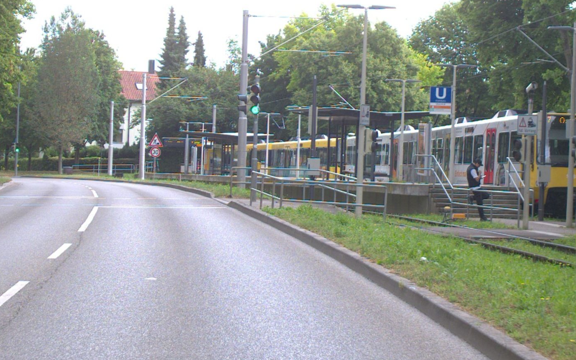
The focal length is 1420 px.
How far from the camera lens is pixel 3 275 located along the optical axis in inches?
617

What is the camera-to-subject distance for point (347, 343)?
10.8 meters

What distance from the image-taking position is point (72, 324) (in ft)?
38.9

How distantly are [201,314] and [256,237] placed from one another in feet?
32.7

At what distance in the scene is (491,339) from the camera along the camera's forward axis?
407 inches

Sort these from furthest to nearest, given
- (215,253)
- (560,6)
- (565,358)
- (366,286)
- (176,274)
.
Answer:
(560,6) > (215,253) > (176,274) > (366,286) > (565,358)

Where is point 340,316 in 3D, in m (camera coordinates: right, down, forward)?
(0.46, 1.20, 12.57)

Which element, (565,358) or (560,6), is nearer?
(565,358)

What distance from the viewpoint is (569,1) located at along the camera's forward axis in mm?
64681

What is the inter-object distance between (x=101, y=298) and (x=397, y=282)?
10.0 ft

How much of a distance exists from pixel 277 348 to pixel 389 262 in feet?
18.9

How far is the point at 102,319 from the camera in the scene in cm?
1220

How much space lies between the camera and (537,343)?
993cm

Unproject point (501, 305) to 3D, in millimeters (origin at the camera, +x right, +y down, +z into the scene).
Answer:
(1767, 1031, 11851)

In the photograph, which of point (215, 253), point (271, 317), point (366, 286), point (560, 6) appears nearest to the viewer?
point (271, 317)

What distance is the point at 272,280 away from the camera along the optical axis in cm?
1555

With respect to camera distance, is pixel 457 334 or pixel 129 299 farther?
pixel 129 299

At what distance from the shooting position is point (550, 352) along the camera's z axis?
9446 millimetres

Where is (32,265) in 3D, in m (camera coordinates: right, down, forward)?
(-3.07, 1.03, 17.01)

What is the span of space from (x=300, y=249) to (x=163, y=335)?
8935 mm

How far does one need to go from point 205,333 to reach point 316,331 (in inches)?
39.5

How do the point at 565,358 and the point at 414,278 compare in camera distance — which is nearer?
the point at 565,358

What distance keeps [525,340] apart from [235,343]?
2.22 m
